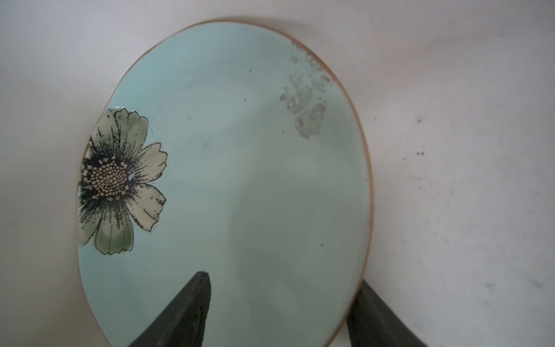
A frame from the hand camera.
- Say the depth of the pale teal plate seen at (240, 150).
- About 4.7 inches.
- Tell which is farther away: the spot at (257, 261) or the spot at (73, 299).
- The spot at (73, 299).
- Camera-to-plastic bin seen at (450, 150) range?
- About 3.5 inches.
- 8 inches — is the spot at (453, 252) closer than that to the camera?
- Yes.
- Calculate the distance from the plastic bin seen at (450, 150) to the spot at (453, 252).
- About 1.7 inches.
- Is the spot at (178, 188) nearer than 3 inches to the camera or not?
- No.
